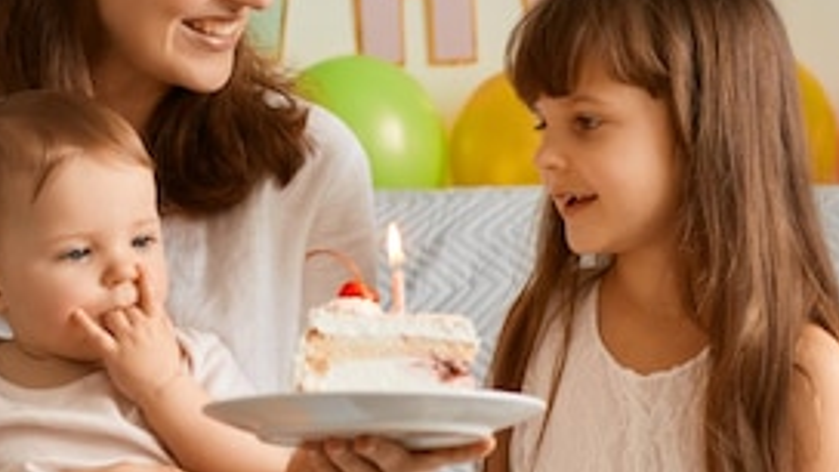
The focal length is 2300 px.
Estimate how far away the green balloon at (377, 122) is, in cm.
267.0
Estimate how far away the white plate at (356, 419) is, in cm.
141.2
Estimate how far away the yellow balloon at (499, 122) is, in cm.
269.1
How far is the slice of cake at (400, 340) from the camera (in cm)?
151.8
